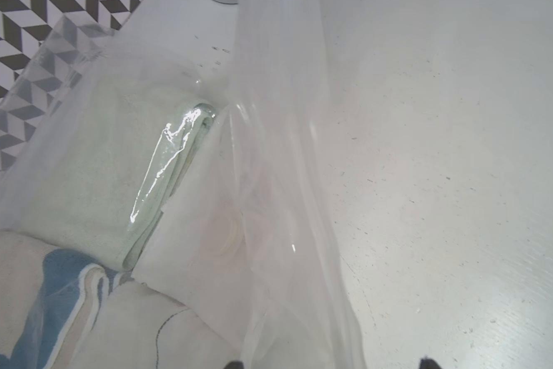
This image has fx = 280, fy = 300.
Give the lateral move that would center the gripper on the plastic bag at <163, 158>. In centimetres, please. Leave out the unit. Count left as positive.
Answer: +17.2
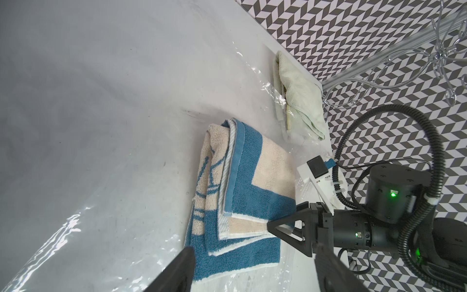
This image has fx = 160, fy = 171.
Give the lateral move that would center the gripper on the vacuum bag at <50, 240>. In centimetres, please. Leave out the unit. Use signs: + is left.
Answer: +16.8
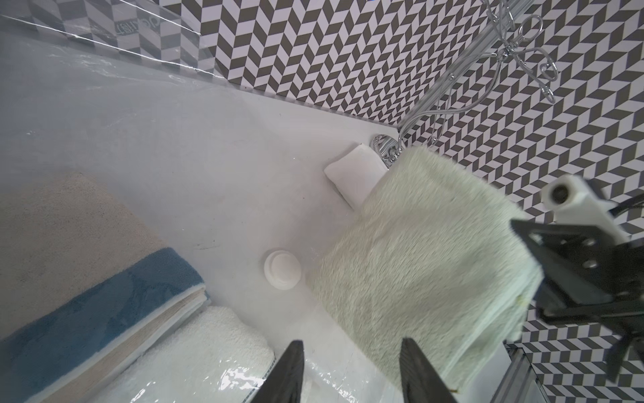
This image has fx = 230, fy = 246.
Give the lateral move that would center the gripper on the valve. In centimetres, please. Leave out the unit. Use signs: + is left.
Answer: +7.1
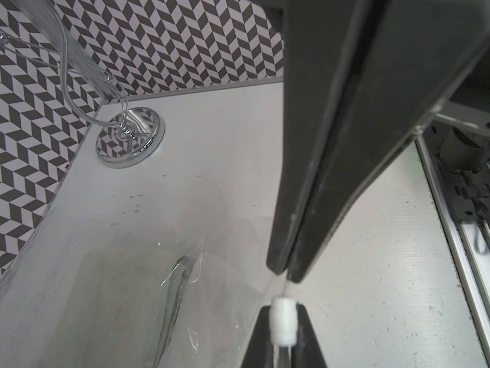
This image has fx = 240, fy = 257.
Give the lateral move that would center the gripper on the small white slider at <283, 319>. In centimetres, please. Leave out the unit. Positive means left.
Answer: -0.7
